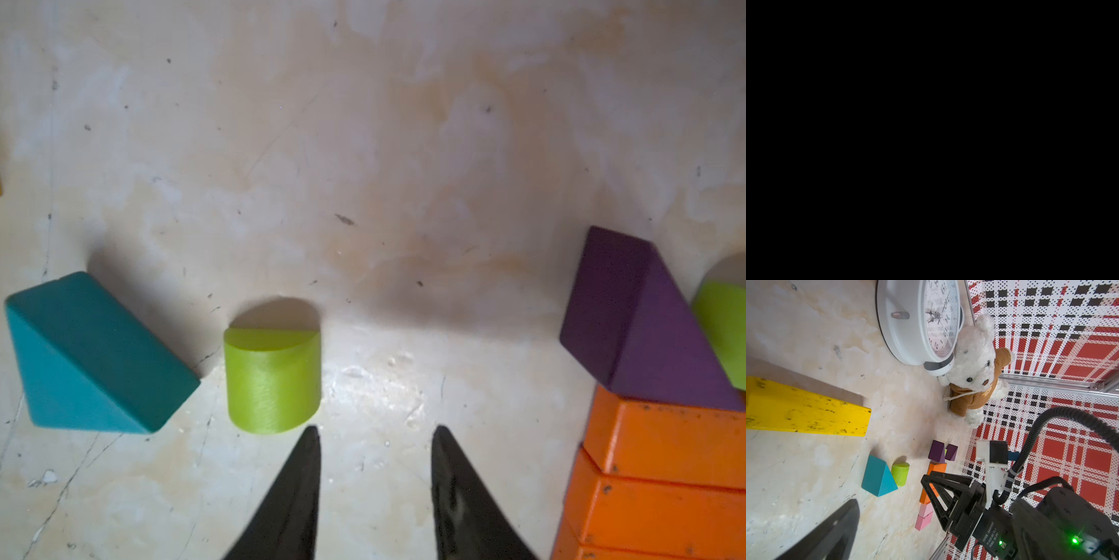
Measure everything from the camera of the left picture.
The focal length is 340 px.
Is the tool tip left of the teal triangle at pixel (91, 358)?
a: Yes
b: No
Answer: b
Question for the scene: gripper goes 4 centimetres ahead in its facing direction — is the teal triangle at pixel (91, 358) still beyond it?
a: No
b: Yes
Answer: a
Say whether the arm needs to shift left or right to align with the orange bars at pixel (723, 446).
a: right
b: left
Answer: a
